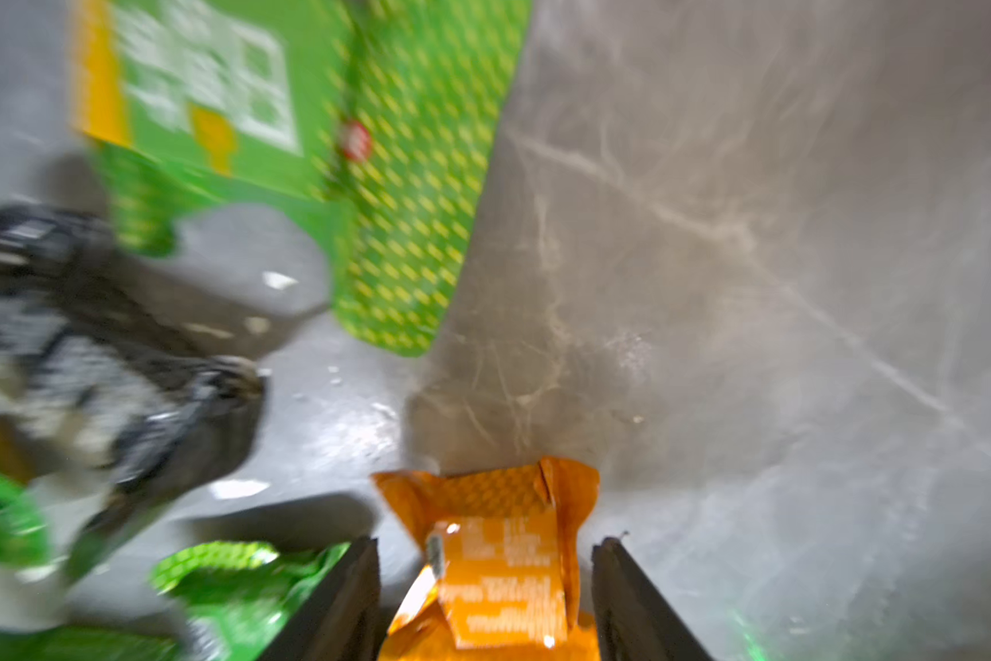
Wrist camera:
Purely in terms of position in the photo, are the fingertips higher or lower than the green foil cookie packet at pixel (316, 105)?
lower
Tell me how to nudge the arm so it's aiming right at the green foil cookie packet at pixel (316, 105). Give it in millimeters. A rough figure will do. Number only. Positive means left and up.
(+28, +91)
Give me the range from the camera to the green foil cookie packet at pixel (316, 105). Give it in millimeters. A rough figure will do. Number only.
67
